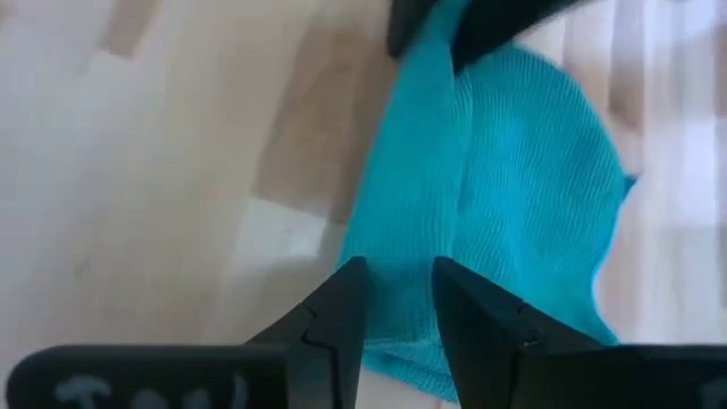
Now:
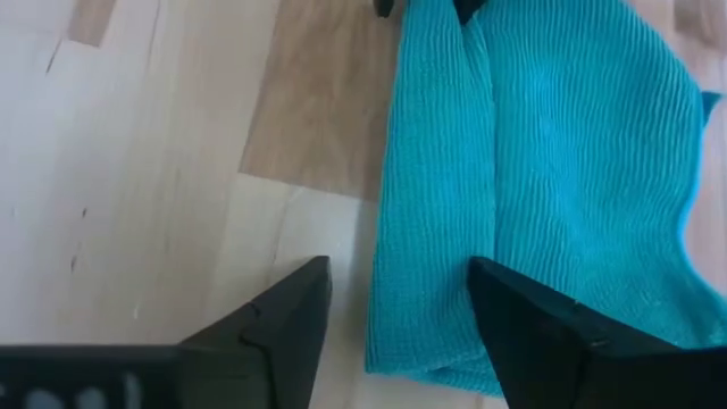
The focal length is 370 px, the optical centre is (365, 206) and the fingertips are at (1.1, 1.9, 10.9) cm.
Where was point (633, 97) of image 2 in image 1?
[575, 165]
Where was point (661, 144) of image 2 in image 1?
[590, 206]
